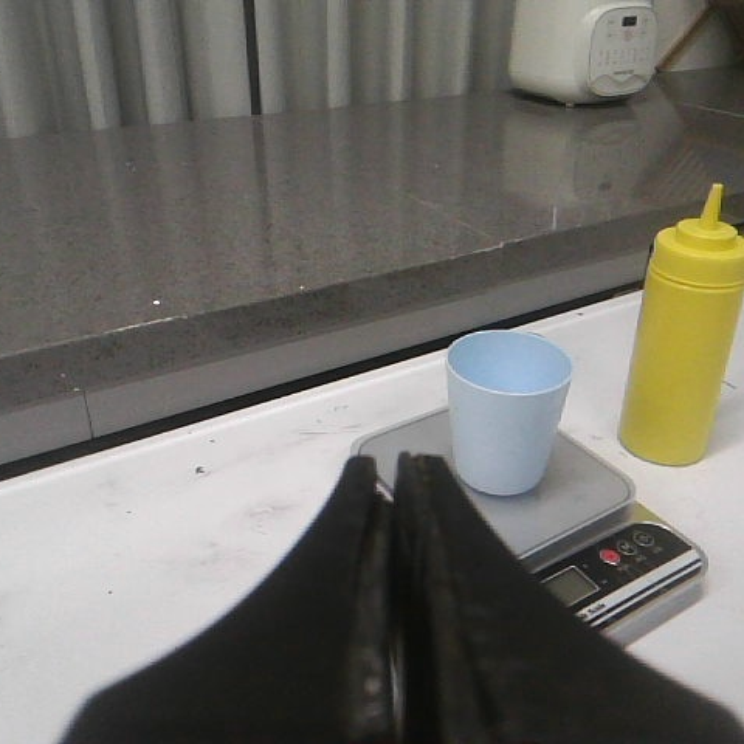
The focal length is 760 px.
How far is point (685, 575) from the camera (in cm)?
44.2
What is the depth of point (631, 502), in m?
0.477
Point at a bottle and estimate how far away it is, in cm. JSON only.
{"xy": [699, 262], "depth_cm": 49.2}
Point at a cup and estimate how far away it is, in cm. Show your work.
Location: (507, 375)
Opposite edges: (509, 330), (509, 493)
Apparent span = 493 − 330 = 163 px
Real span ≈ 10.1 cm
Depth = focal length × real span ÷ apparent span = 760 × 10.1 ÷ 163 = 47.1 cm
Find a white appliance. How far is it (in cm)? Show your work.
Location: (578, 50)
Opposite edges: (510, 51), (654, 51)
Apparent span = 654 − 510 = 144 px
Real span ≈ 23.3 cm
Depth = focal length × real span ÷ apparent span = 760 × 23.3 ÷ 144 = 123.0 cm
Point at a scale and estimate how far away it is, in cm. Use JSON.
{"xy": [609, 558], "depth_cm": 45.0}
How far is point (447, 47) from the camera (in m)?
1.347
